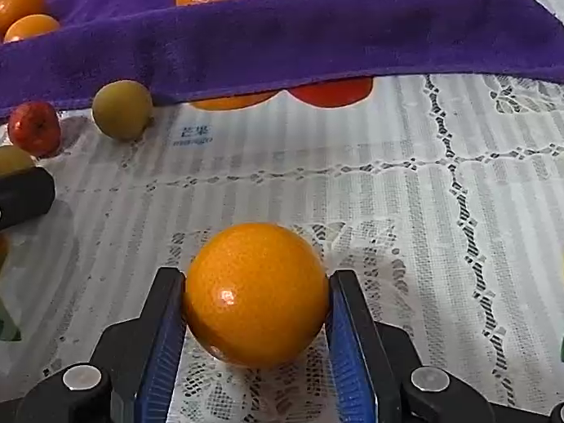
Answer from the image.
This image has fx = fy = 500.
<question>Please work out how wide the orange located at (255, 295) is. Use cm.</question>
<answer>Roughly 3.2 centimeters.</answer>
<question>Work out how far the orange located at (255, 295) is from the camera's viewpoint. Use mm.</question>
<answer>Roughly 102 millimeters.</answer>
